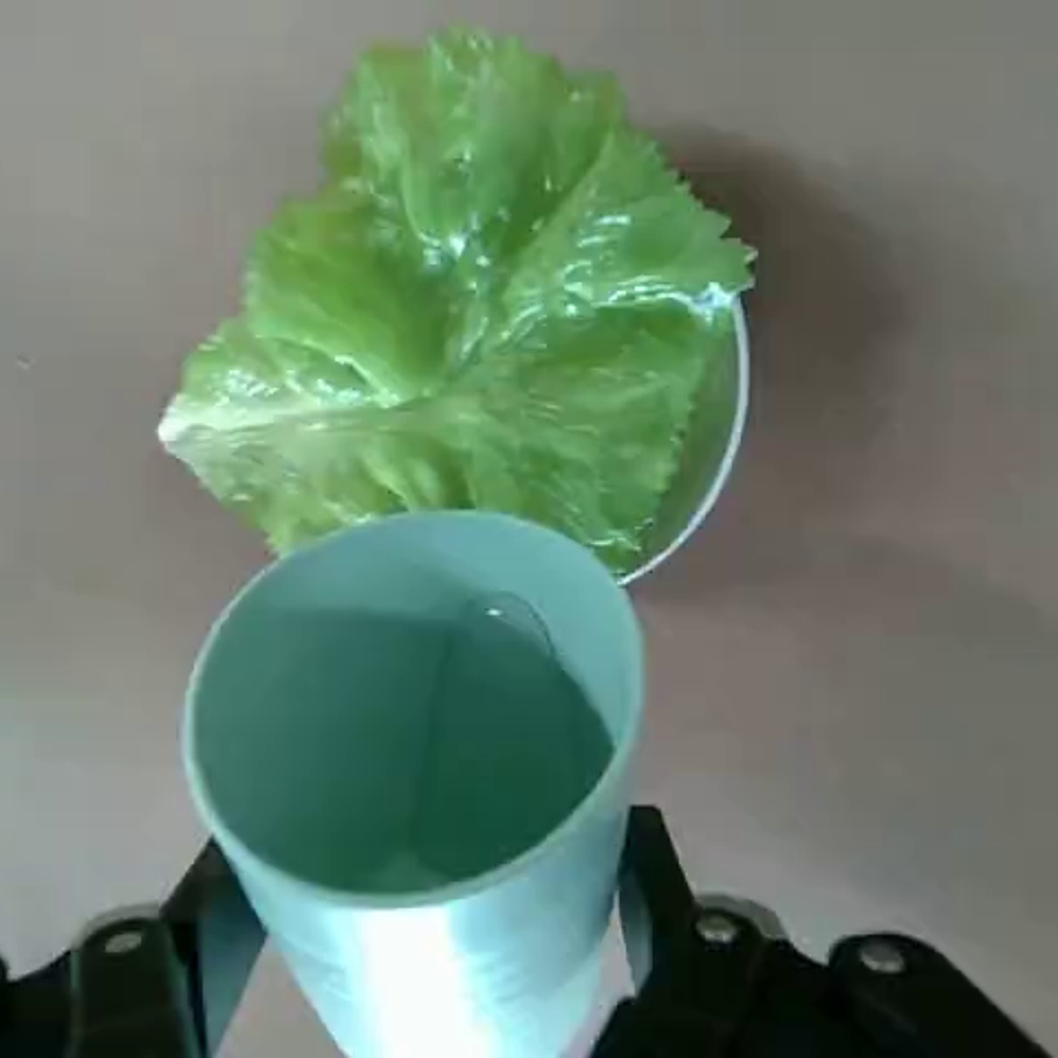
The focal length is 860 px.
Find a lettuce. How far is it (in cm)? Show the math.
Position in the image: (461, 331)
Edges: (274, 218), (724, 478)
Apparent size = sqrt((724 - 274)**2 + (478 - 218)**2) = 520 px
True size ~ 12.3 cm
Distance from the camera = focal length * true size / apparent size = 860 * 12.3 / 520 = 20.3 cm
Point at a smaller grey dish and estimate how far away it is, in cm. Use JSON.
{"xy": [730, 450], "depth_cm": 19.1}
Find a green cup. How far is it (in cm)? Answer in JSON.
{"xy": [415, 748], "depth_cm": 17.4}
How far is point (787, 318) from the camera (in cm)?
22.1
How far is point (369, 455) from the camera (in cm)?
23.1
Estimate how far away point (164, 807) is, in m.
0.417
